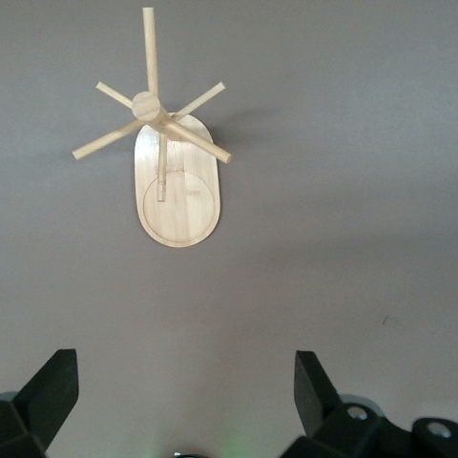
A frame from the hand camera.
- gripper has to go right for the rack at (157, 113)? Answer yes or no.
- No
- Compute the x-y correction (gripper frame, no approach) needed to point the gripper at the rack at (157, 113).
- Left by 1.3 in, up by 5.9 in.
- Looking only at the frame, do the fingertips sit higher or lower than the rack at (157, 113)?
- Lower.
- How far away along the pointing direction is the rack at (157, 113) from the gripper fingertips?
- Approx. 6.5 in.
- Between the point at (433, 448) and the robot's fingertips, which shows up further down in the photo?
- The point at (433, 448).
